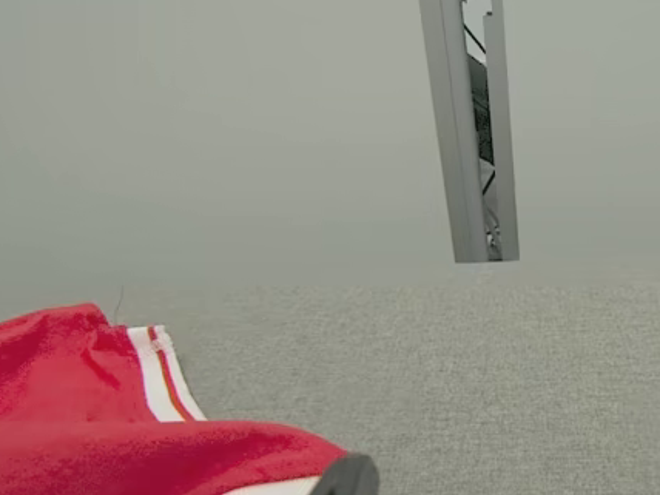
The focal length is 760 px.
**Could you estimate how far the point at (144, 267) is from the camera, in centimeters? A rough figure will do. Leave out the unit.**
84

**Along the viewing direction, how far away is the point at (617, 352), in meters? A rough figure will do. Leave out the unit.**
0.32

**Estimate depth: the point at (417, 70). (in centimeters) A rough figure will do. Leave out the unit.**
72

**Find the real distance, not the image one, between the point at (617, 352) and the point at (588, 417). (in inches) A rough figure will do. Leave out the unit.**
2

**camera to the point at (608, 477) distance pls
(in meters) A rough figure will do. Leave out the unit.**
0.24

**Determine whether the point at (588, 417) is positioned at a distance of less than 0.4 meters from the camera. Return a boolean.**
True

